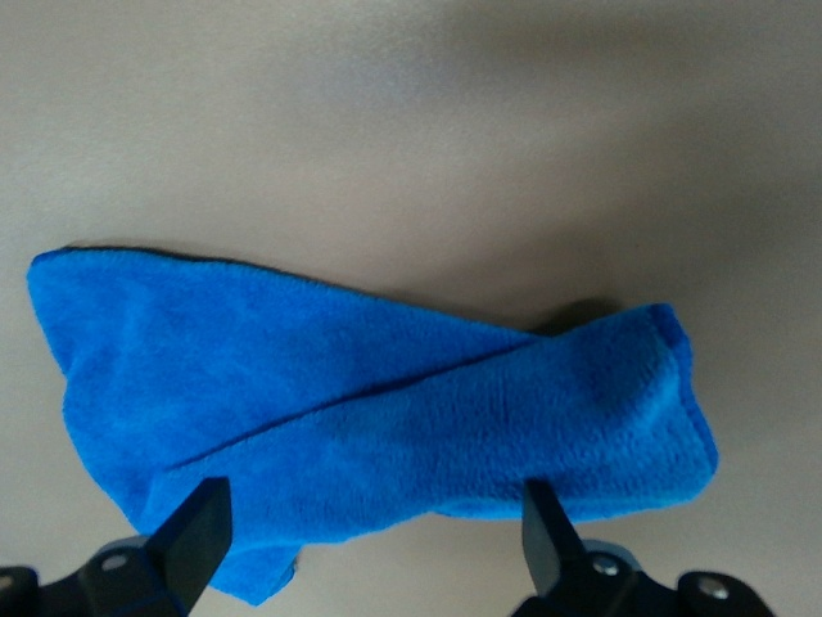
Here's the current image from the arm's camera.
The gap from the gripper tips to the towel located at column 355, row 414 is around 0.034 m.
